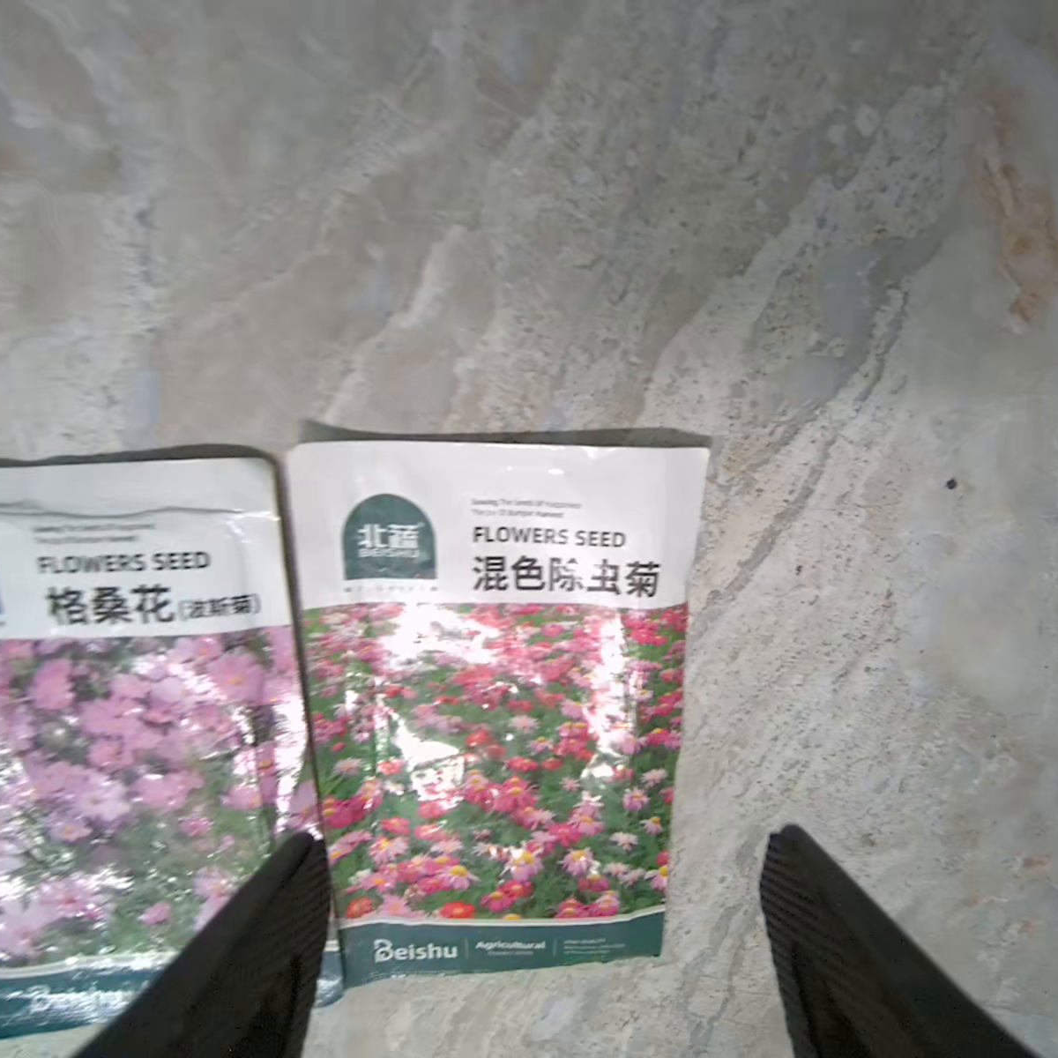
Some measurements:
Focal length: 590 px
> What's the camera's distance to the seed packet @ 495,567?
~6.8 inches
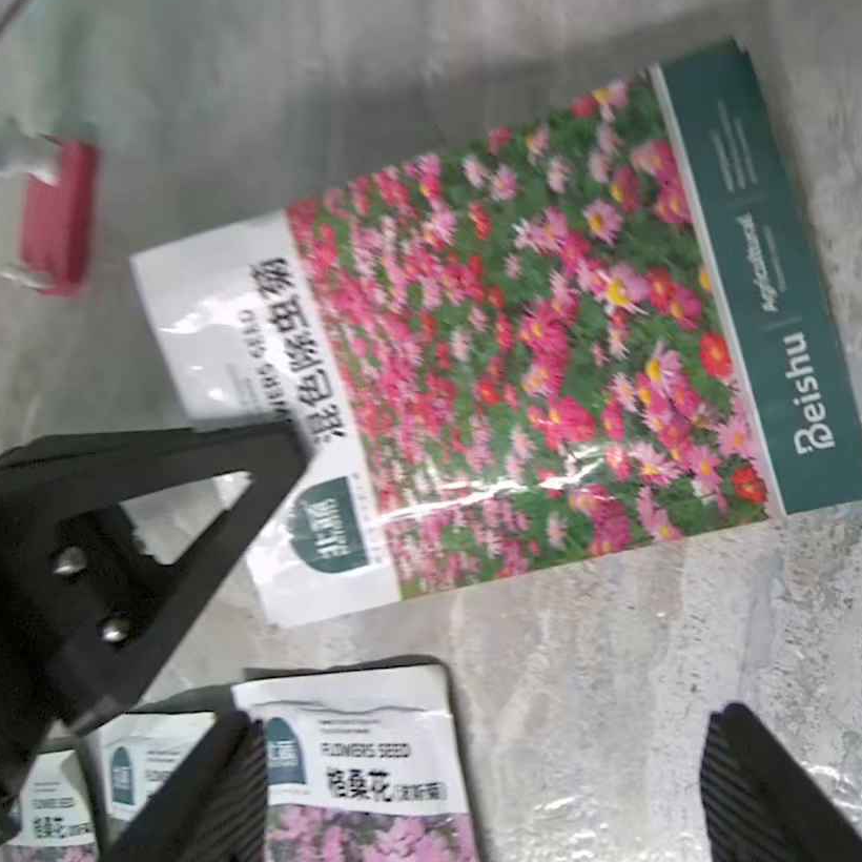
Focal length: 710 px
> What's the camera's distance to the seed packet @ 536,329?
~7.3 inches
